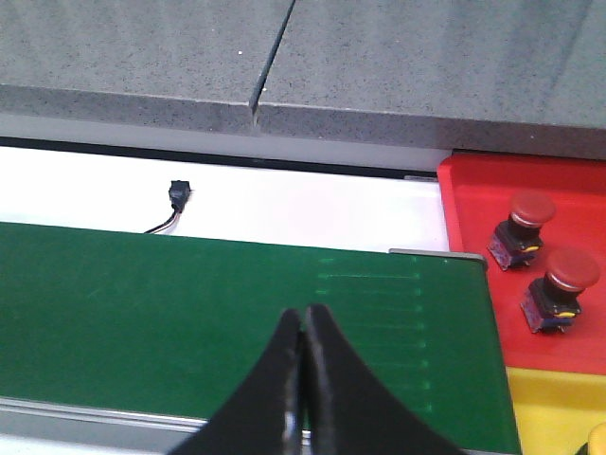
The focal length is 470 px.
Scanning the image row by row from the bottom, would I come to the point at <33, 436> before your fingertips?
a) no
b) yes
b
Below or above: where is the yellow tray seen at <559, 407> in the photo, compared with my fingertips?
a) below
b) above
a
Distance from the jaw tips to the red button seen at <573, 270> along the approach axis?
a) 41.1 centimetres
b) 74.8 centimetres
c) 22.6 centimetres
c
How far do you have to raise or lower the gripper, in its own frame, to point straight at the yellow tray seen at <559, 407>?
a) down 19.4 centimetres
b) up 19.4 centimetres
a
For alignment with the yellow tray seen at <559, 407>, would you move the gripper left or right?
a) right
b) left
a
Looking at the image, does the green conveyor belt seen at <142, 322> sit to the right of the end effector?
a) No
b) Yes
a
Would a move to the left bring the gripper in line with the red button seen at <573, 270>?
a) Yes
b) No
b
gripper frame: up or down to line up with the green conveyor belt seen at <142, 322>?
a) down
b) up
a
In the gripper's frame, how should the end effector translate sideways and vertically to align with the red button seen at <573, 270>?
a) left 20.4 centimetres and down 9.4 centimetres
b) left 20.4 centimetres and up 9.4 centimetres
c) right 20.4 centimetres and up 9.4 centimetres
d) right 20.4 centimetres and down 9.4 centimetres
d
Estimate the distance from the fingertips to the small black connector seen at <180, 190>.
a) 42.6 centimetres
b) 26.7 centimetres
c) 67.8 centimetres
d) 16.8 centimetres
a
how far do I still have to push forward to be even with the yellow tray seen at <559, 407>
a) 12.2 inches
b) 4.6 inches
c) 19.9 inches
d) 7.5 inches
d
